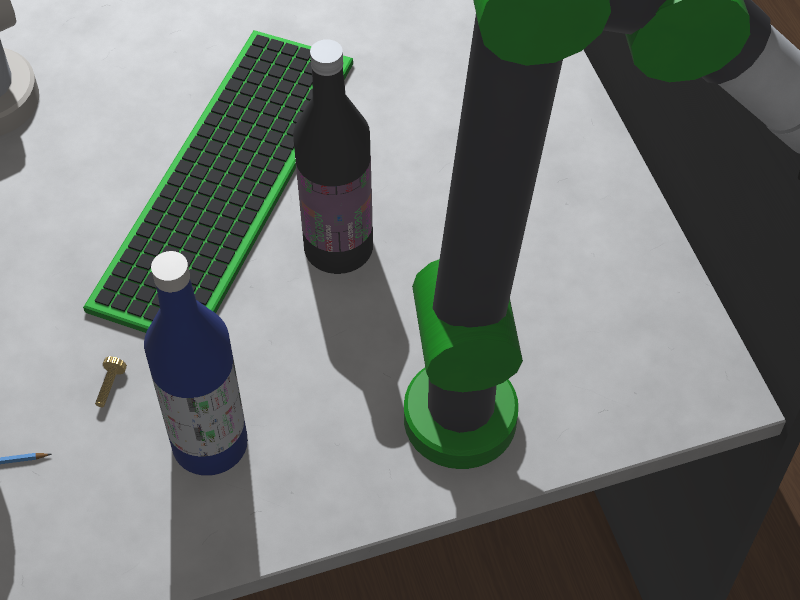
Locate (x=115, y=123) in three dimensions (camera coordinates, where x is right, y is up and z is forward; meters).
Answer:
(-0.331, 0.205, 1.680)

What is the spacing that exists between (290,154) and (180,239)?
167mm

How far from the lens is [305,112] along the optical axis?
4.586ft

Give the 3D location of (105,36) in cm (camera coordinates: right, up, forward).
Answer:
(-35.9, 32.1, 175.9)

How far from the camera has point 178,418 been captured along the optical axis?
1.333m

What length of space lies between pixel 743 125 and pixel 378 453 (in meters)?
0.475

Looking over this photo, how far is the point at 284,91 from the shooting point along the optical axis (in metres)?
1.684

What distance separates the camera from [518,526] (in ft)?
7.144

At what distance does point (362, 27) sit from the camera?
1766 mm

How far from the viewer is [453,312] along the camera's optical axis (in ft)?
4.081

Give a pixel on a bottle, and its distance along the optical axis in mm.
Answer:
[194,374], 1267 mm

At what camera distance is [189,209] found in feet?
5.205

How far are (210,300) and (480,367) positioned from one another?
0.366m

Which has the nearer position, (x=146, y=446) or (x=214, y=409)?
(x=214, y=409)

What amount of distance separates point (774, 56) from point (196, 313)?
1.710 ft

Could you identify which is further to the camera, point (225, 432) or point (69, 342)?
point (69, 342)

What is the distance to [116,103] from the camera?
1.697 m

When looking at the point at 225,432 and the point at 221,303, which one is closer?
the point at 225,432
